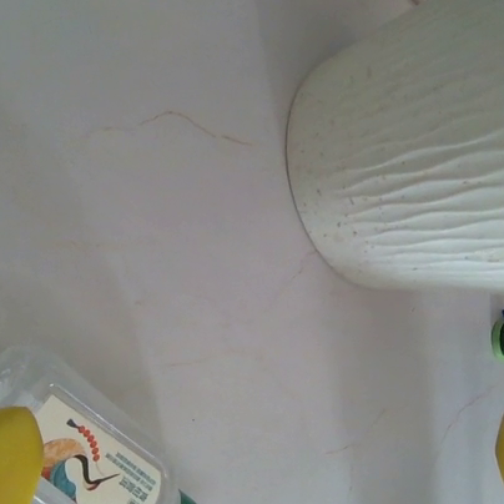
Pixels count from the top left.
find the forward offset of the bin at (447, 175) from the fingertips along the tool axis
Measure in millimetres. 210
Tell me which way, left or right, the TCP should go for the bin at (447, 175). right
